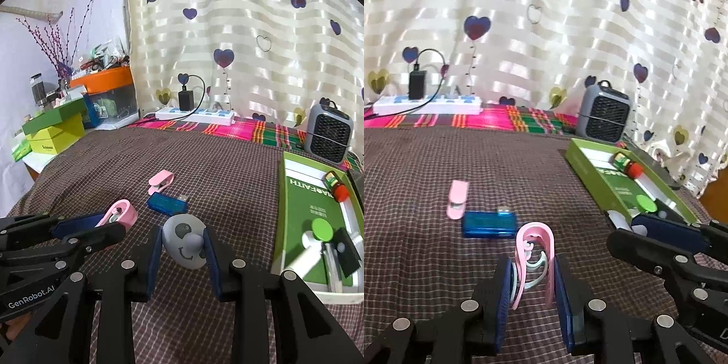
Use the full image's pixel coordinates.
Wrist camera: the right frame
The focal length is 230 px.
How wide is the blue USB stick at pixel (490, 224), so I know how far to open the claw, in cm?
about 2.6 centimetres
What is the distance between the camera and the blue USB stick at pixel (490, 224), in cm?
about 20.9 centimetres
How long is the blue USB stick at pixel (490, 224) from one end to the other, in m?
about 0.053 metres
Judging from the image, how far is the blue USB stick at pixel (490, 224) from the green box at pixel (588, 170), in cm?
about 17.0 centimetres
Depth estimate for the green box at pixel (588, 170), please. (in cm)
about 31.0 centimetres
